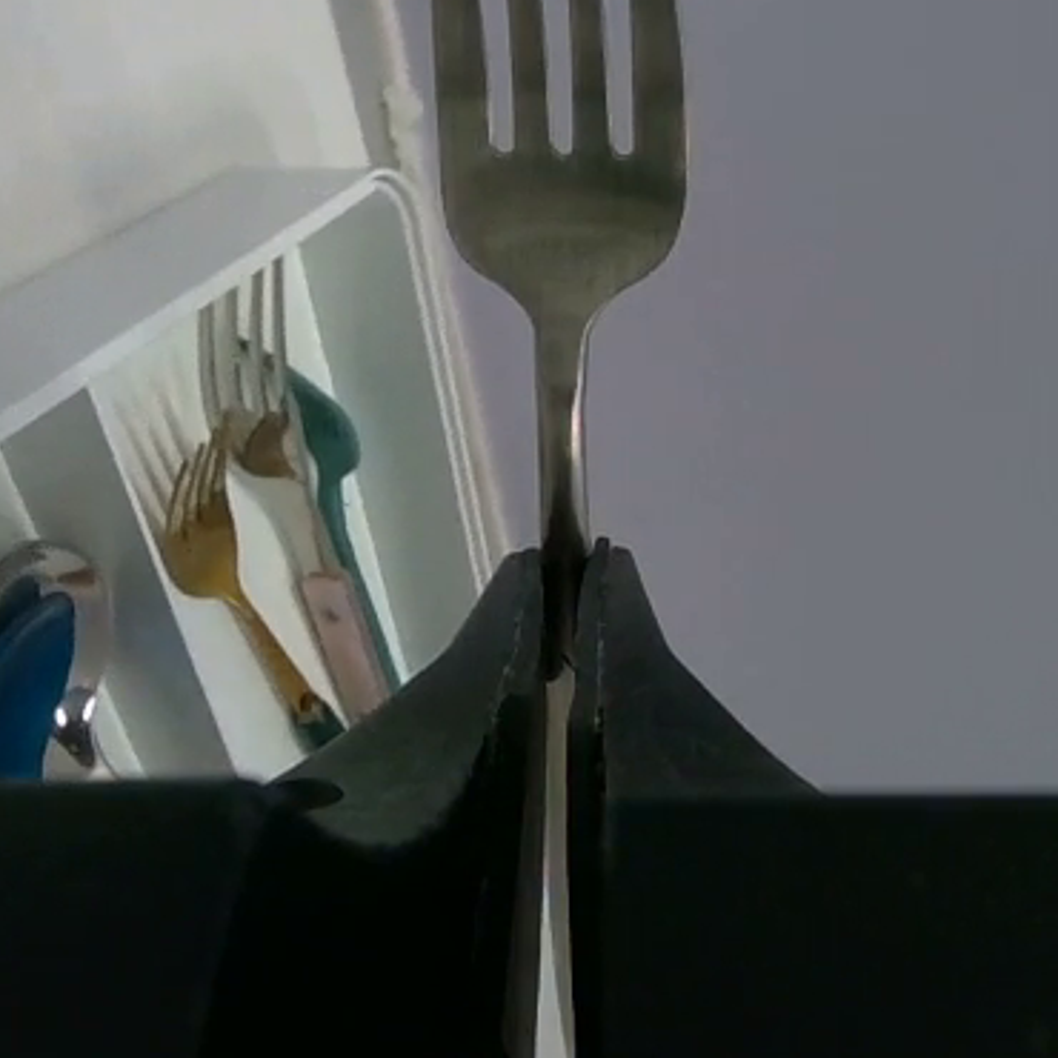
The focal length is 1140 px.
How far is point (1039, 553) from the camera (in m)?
0.367
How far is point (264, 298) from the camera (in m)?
0.281
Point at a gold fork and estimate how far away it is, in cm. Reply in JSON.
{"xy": [195, 533], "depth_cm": 26.5}
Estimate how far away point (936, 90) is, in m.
0.293
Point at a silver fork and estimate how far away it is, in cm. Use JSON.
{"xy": [564, 227], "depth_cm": 12.3}
